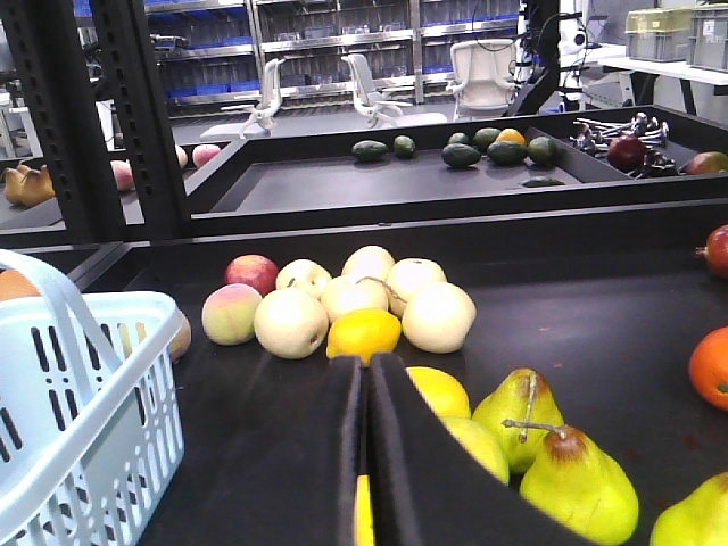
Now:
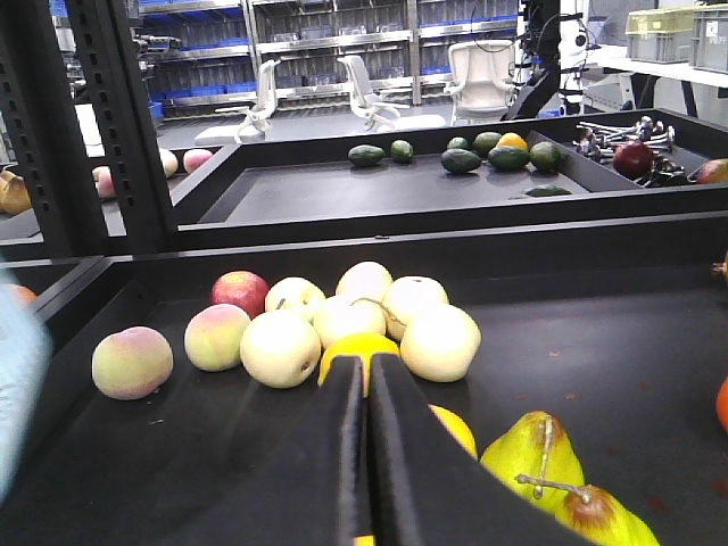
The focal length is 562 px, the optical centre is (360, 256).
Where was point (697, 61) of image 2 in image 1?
[694, 60]
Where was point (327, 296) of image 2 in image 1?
[333, 276]
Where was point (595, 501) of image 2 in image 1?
[570, 437]
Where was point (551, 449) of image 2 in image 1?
[534, 401]
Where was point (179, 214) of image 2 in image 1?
[192, 204]
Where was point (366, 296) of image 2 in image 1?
[370, 275]
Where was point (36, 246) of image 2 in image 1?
[58, 233]
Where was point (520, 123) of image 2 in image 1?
[519, 119]
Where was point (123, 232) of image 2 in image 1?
[141, 220]
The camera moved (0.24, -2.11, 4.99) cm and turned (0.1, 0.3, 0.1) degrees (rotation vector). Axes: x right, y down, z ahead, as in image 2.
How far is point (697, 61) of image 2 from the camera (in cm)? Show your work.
In image 1: (694, 60)
Lens distortion: small
Corrected for the turn = (694, 60) rotated by (-0.1, -0.3, -0.1) degrees = (689, 61)
Disparity in x = 689 − 697 = -8 px, too small to triangulate
Estimated depth ≈ 224.1 cm
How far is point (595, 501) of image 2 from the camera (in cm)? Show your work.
In image 1: (570, 437)
Lens distortion: small
Corrected for the turn = (570, 437) rotated by (-0.1, -0.3, -0.1) degrees = (567, 437)
Disparity in y = 437 − 501 = -64 px
Pixels from centre = 437 − 256 = 181 px
Depth = (focal length × move down − pixels from centre × move ahead) / disparity = (562 × (-2.11) − 181 × 4.99) / (-64) = (-1185.82 − 903.19) / (-64) = -2089.01 / (-64) = 32.6 cm
